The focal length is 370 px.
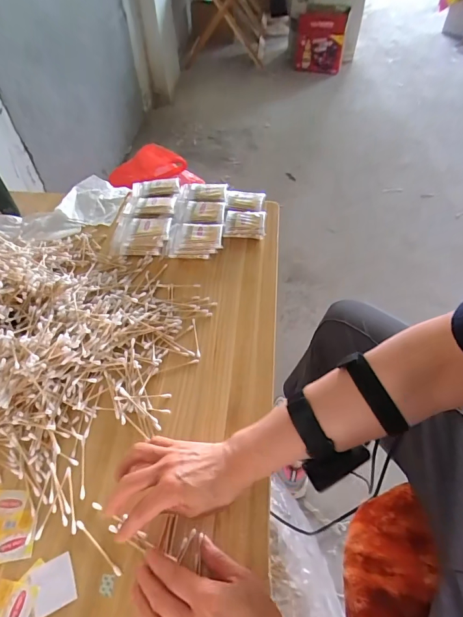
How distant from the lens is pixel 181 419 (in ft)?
1.606

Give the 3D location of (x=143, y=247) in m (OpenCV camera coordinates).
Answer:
(-0.162, -0.113, 0.673)

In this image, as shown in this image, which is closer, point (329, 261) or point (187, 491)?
point (187, 491)

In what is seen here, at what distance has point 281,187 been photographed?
162.3cm

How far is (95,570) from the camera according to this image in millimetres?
382

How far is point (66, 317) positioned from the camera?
54.4 centimetres

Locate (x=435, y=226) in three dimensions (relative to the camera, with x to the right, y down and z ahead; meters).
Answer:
(0.803, -0.321, 1.438)

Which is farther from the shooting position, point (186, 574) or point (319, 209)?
point (319, 209)

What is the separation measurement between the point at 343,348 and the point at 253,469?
0.301 meters

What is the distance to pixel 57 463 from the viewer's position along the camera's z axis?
444mm

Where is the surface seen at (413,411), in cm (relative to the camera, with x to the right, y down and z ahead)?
(17.2, 9.7, 34.5)

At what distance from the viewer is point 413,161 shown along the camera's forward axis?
1.504 m

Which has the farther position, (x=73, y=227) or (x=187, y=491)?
(x=73, y=227)

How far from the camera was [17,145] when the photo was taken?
3.667 ft

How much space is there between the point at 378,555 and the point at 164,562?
26.4 cm

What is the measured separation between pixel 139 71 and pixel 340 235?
1199 mm

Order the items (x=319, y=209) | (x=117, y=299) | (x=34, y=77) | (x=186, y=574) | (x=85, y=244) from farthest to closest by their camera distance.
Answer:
(x=319, y=209), (x=34, y=77), (x=85, y=244), (x=117, y=299), (x=186, y=574)

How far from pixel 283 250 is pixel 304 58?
1048mm

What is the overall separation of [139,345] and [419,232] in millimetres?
1293

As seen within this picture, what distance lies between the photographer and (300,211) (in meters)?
1.400

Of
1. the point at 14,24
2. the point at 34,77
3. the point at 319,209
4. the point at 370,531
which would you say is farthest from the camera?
the point at 319,209

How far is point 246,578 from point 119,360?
0.311 m

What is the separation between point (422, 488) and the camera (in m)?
0.480
